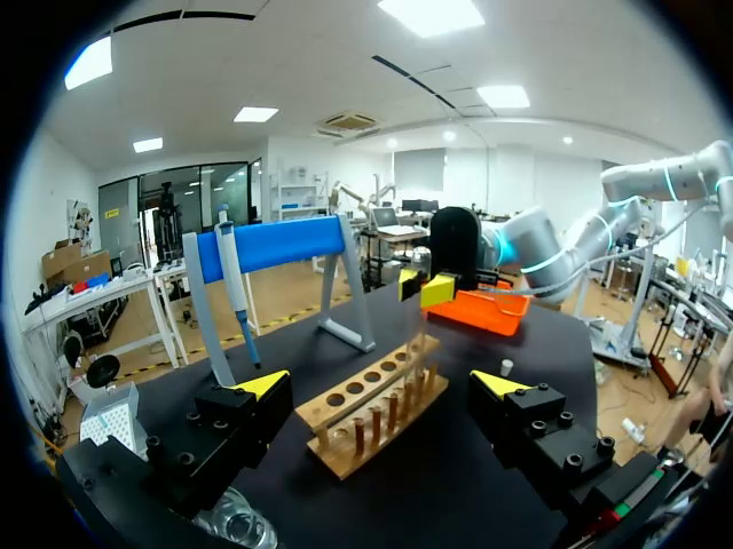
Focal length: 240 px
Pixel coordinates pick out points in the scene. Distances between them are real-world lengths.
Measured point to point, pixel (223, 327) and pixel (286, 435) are 218 centimetres apart.
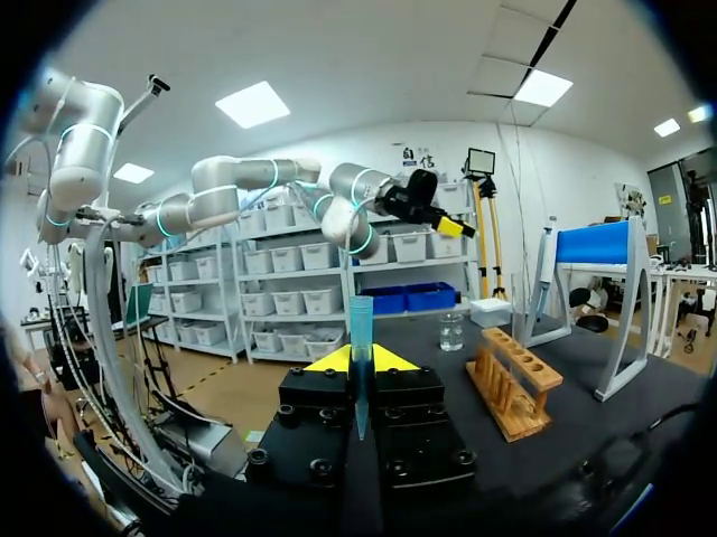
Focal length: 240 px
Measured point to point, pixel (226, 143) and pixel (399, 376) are 329 centimetres apart.
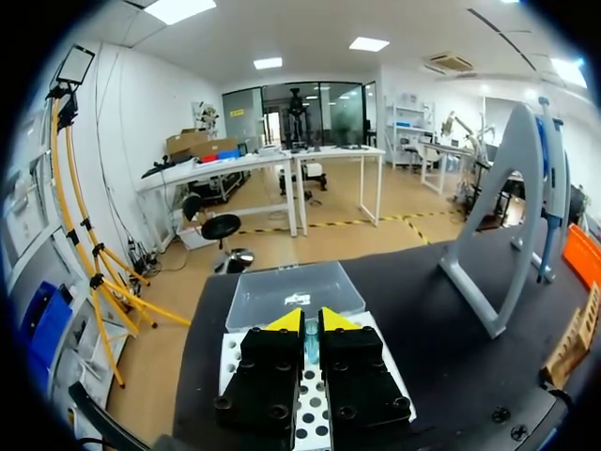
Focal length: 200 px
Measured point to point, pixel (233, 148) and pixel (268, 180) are 97 centimetres apart.
